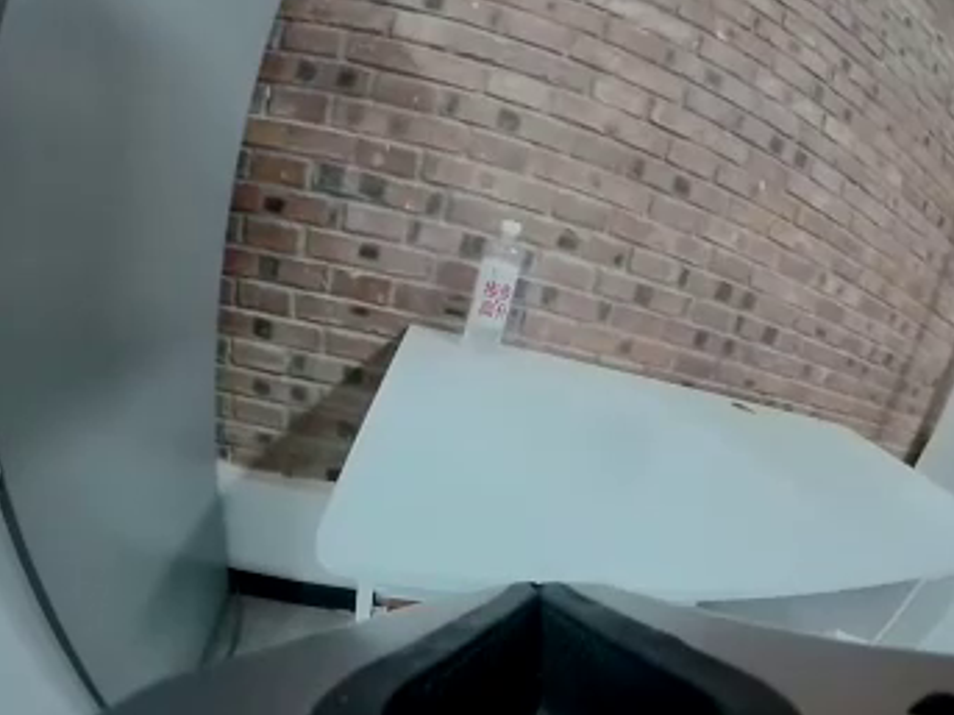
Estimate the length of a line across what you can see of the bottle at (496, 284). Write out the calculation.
Actual size ~ 20.7 cm
Opposite edges: (480, 345), (513, 221)
Size in pixels = sqrt((513 - 480)**2 + (345 - 221)**2) = 128 px
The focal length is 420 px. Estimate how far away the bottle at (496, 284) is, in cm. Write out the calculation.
Depth = focal length * actual size / size in pixels = 420 * 20.7 / 128 = 67.9 cm
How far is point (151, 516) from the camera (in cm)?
46.6
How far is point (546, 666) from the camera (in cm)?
9.2
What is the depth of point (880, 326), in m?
1.00
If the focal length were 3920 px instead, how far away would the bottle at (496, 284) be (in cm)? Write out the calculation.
Depth = focal length * actual size / size in pixels = 3920 * 20.7 / 128 = 633.9 cm
